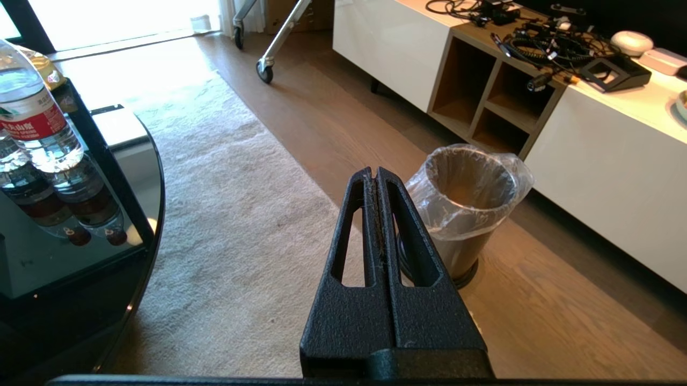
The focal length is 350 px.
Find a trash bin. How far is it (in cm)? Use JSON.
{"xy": [468, 185], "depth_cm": 84.5}
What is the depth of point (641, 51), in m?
0.957
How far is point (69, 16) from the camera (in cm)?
160.9
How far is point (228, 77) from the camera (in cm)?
158.2
